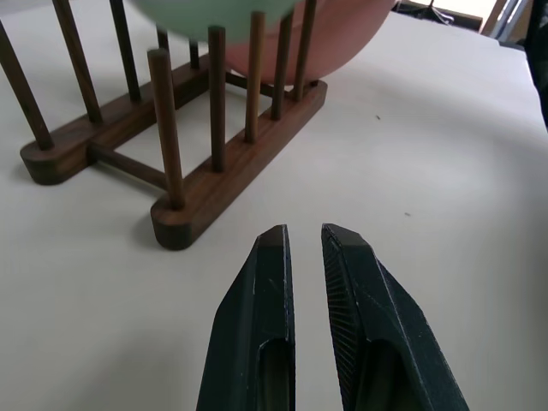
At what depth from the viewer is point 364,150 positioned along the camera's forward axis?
0.265 metres

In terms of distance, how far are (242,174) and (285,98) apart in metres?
0.102

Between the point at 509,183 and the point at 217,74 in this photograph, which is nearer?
the point at 217,74

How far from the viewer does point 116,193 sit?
203 mm

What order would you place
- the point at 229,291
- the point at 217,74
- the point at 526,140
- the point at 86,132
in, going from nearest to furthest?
the point at 229,291
the point at 217,74
the point at 86,132
the point at 526,140

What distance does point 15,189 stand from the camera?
19.7 centimetres

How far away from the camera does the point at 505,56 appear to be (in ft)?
1.596

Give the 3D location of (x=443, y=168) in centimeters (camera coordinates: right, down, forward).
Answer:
(13.0, -3.0, 25.9)

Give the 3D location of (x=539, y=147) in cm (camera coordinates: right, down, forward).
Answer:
(24.0, -5.4, 30.1)

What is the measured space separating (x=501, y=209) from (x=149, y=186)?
23.7cm

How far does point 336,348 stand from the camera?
0.079 meters

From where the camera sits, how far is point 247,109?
8.17 inches

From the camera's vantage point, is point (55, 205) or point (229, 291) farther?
point (55, 205)

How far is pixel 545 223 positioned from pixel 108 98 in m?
0.345

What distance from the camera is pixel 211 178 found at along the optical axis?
191 millimetres

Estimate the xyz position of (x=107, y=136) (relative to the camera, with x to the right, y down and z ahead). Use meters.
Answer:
(-0.112, -0.048, 0.226)

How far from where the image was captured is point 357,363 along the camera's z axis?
6.2 centimetres

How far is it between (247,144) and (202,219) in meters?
0.067

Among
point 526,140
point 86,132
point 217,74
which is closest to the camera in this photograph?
point 217,74

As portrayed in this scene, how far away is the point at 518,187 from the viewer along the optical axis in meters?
0.253

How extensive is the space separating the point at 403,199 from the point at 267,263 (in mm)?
177

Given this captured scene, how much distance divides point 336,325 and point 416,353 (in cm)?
2.2
